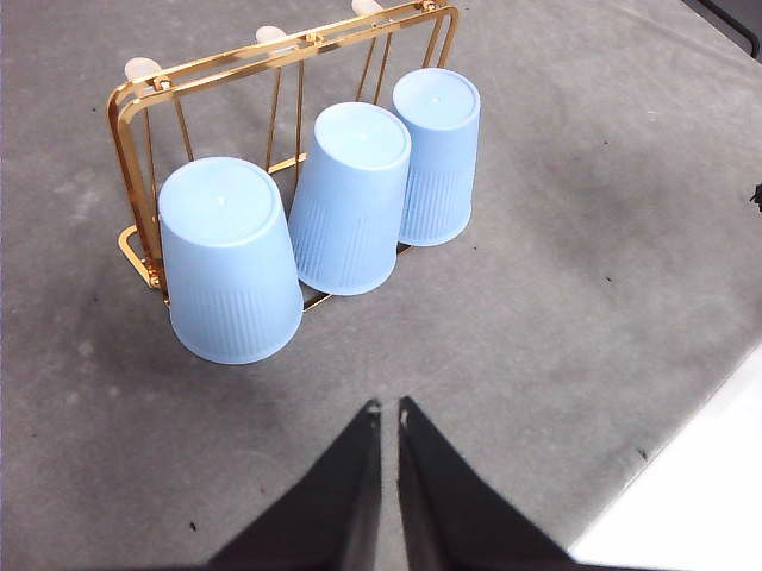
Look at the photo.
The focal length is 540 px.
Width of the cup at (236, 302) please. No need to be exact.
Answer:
7 cm
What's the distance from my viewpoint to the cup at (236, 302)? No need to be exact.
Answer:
29 cm
